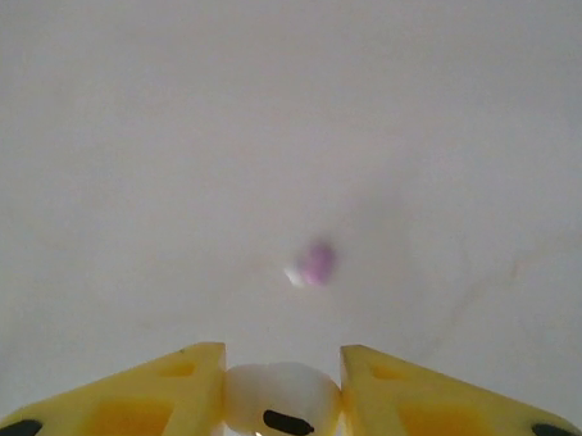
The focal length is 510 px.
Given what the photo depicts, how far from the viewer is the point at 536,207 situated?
0.266 m

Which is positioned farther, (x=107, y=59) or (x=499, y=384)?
(x=107, y=59)

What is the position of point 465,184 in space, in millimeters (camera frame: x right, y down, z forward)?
(94, -18, 272)

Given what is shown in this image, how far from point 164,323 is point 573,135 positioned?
0.817 ft

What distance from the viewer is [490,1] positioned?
0.884 feet

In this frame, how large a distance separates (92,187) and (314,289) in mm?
150

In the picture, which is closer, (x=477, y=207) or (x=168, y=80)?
(x=477, y=207)

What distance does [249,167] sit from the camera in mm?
292

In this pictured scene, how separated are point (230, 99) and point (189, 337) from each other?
142 mm

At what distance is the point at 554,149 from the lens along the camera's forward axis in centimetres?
26.4

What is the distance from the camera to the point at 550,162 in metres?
0.265

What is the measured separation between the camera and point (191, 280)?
298mm

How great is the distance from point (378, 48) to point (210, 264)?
0.515ft

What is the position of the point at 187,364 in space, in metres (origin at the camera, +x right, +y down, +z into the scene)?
(-0.017, 0.024, 0.083)

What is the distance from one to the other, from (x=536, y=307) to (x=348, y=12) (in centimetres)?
19.0

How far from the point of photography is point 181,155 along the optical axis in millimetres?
299

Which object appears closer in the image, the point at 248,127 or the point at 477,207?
the point at 477,207

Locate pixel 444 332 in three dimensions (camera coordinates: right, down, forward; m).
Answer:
(0.081, 0.061, 0.274)

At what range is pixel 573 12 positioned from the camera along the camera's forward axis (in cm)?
26.2

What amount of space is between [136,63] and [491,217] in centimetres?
22.6

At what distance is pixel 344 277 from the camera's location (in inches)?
11.13
